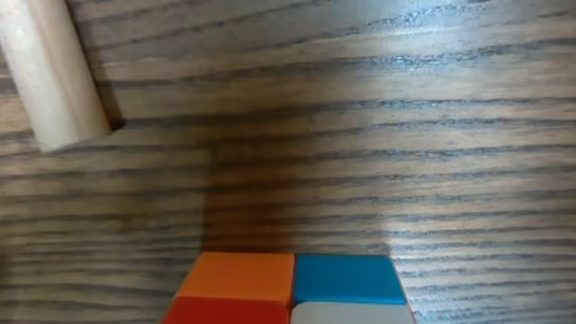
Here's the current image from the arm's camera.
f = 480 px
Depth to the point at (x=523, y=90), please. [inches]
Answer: About 4.3 in.
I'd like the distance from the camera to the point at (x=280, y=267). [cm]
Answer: Estimated at 11.4 cm.
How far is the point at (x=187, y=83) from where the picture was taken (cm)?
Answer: About 11.5 cm from the camera.
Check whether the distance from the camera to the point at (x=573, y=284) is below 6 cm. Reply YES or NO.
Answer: NO
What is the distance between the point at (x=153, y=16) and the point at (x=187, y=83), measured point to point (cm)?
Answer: It's about 1.6 cm.
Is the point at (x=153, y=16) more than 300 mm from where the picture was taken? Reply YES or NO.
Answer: NO
